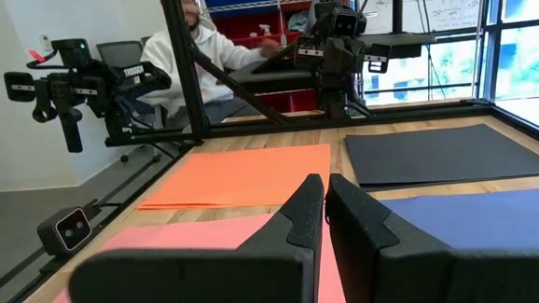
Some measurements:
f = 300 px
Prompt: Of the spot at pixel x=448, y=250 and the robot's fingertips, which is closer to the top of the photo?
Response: the robot's fingertips

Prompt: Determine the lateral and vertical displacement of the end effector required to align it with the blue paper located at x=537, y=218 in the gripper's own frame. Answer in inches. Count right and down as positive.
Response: (+10.8, +6.3)

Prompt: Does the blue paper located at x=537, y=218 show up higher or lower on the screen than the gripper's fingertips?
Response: lower

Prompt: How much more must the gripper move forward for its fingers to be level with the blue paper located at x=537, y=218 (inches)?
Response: 8.0

